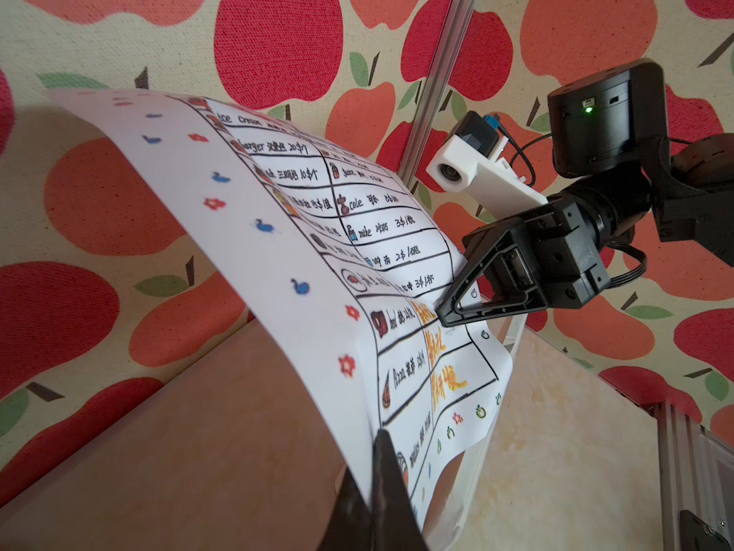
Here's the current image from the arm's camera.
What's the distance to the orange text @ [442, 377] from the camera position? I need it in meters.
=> It's 0.197 m away.
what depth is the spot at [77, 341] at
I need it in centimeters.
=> 33.2 cm from the camera.
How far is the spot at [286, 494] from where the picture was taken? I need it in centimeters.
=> That's 40.3 cm.
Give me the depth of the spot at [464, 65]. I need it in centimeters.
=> Looks like 58.9 cm.
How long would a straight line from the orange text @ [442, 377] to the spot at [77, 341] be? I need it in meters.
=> About 0.379 m.
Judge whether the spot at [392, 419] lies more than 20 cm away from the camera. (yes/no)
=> No.
